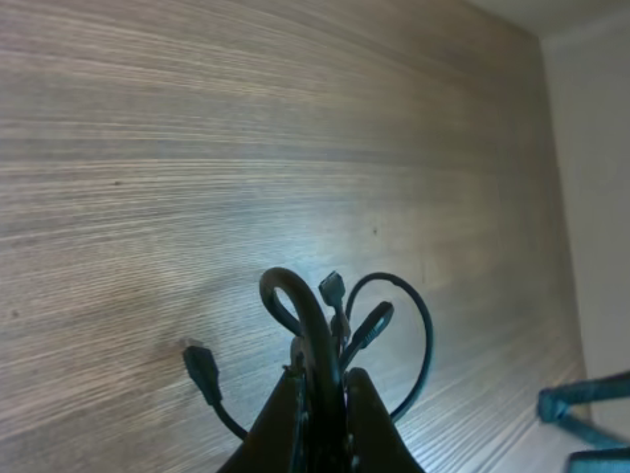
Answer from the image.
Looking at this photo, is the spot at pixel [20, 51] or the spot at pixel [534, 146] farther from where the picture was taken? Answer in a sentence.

The spot at pixel [534, 146] sits farther back.

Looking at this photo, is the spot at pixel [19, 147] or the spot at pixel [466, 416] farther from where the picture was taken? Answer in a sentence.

The spot at pixel [466, 416] sits farther back.

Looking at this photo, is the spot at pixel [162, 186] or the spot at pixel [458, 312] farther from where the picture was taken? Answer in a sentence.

The spot at pixel [458, 312] sits farther back.

